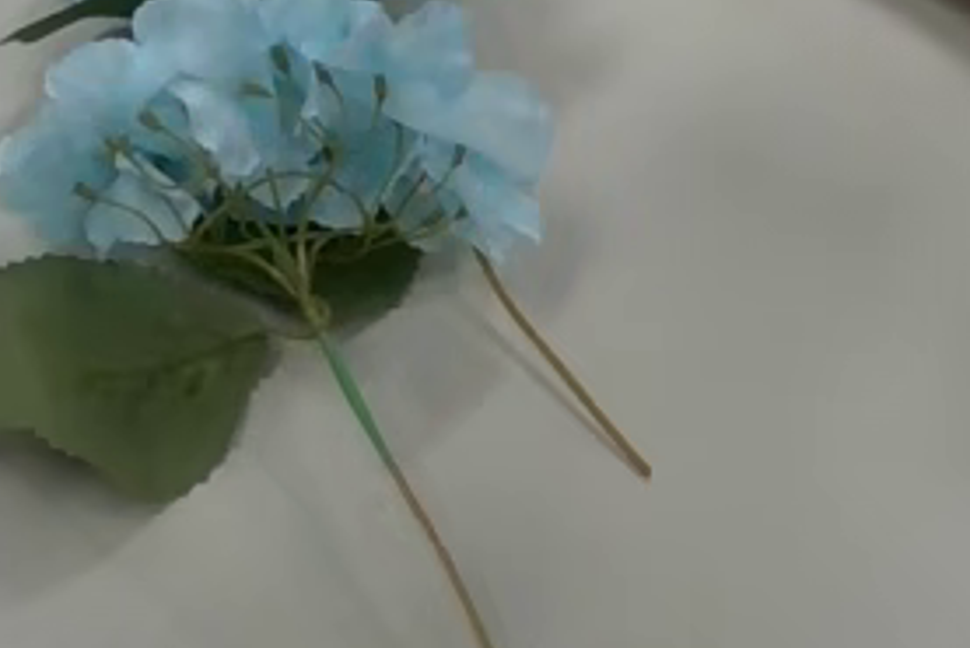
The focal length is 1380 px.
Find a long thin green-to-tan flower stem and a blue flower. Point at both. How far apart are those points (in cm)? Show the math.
Long thin green-to-tan flower stem: pixel (344, 383), depth ≈ 44.4 cm
Blue flower: pixel (309, 103), depth ≈ 42.0 cm
Difference across the image ≈ 8.8 cm
Depth difference = 44.4 − 42.0 = 2.4 cm
Total distance = √(difference across the image² + depth difference²) = √(8.8² + 2.4²) = 9.1 cm
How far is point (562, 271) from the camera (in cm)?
50.5
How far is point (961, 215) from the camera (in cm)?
59.4
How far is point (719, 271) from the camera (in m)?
0.53
